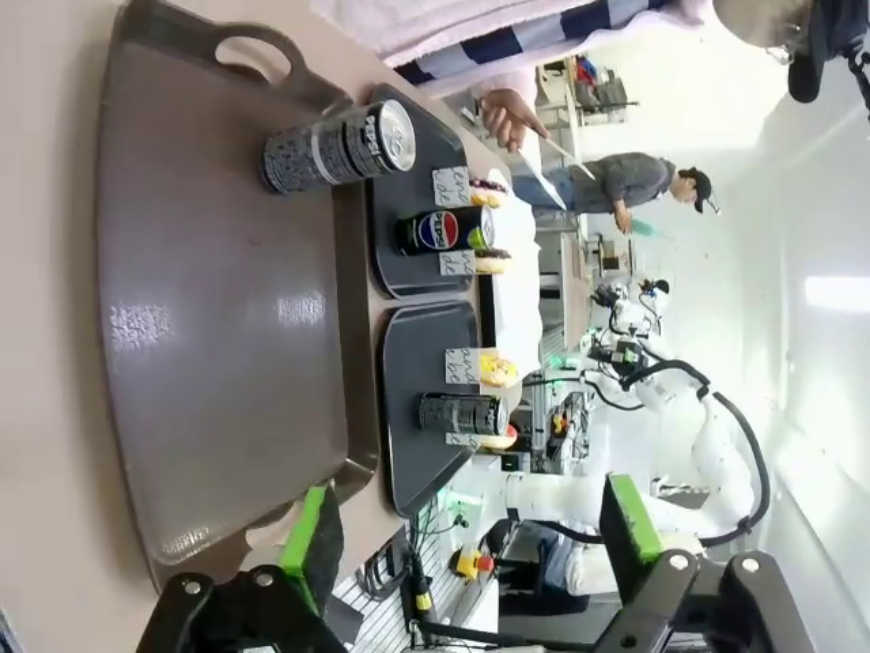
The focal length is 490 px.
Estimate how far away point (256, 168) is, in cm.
38.9
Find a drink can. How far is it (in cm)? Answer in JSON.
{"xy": [466, 227], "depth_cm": 54.6}
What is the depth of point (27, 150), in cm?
20.1
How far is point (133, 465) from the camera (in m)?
0.282
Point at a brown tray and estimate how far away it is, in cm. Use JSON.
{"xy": [231, 411], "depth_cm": 36.9}
